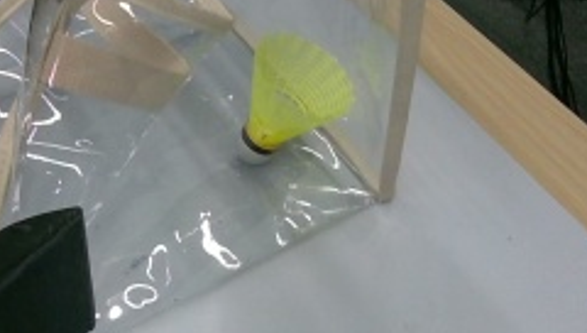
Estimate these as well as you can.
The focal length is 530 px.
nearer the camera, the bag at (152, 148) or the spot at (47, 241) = the spot at (47, 241)
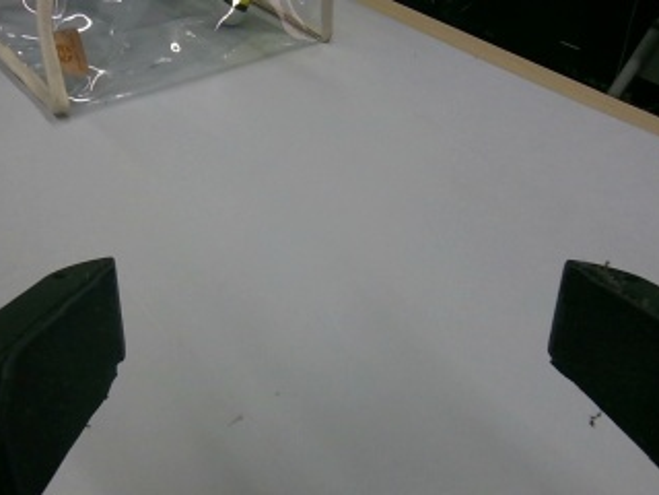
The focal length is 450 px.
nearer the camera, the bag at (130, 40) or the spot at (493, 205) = the spot at (493, 205)
